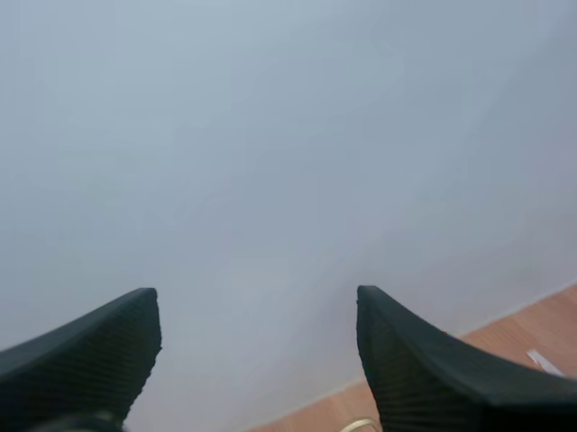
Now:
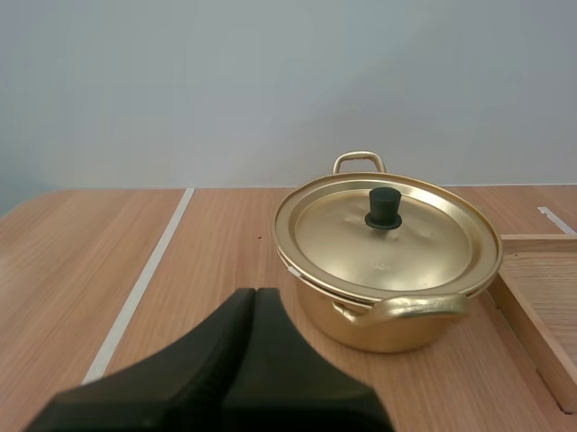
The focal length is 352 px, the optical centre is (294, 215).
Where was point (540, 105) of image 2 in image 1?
[490, 263]
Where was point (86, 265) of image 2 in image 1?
out of view
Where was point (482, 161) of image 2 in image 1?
[457, 319]
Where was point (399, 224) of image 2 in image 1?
out of view
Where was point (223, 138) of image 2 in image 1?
[198, 413]
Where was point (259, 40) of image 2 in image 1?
[204, 331]
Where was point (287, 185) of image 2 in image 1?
[279, 417]
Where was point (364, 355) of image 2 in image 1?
out of view
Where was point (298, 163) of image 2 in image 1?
[284, 397]
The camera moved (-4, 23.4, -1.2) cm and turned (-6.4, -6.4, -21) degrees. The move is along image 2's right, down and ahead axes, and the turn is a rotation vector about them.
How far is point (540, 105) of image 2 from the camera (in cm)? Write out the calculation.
In image 1: (490, 263)
Lens distortion: small
Without the rotation = (490, 263) rotated by (6.4, 6.4, 21) degrees = (514, 303)
Shift in y = 303 - 105 = 198 px
Pixels from centre = 303 - 215 = 88 px
Depth = (focal length * move down - pixels from centre * move ahead) / shift = (352 * 23.4 - 88 * (-1.2)) / 198 = (8236.8 - (-105.6)) / 198 = 8342.4 / 198 = 42.1 cm
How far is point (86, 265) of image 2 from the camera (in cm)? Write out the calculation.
In image 1: out of view, so can't triangulate
Depth ~ 34.8 cm
